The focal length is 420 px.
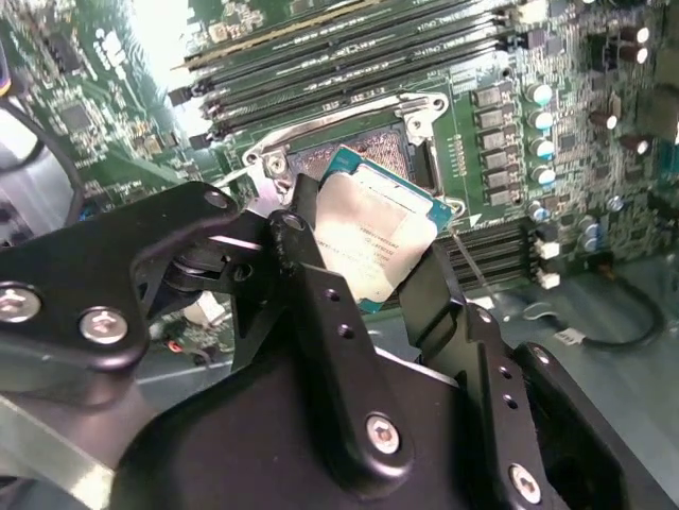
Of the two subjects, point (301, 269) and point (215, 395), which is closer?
point (215, 395)

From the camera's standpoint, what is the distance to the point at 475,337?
10.8 cm

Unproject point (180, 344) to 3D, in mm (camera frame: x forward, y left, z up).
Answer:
(278, 104, -62)

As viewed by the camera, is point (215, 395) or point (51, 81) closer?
point (215, 395)

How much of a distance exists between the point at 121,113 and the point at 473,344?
193 mm

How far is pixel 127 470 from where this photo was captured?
52mm

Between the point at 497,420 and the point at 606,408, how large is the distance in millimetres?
141

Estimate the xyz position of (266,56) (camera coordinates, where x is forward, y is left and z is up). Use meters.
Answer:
(0.187, 0.032, 0.087)

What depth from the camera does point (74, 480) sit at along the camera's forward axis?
0.183ft

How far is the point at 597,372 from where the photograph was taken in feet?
0.648

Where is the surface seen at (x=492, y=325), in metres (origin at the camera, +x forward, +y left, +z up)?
(0.118, -0.044, -0.021)

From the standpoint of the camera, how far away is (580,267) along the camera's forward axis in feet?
0.810

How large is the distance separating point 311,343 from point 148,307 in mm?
40

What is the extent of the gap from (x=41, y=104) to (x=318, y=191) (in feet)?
0.523

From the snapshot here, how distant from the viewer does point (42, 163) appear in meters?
0.230

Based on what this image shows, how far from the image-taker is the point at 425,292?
0.141 meters

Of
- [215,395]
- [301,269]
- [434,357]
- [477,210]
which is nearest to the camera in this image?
[215,395]

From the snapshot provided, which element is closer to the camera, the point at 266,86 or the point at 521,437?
the point at 521,437

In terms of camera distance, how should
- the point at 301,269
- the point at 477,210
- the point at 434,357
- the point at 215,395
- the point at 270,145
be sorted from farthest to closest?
the point at 477,210 → the point at 270,145 → the point at 434,357 → the point at 301,269 → the point at 215,395

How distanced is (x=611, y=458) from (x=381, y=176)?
0.314 feet

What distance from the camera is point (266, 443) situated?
60 mm

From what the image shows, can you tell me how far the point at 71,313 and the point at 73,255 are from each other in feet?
0.045

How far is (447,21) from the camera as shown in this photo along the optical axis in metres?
0.180
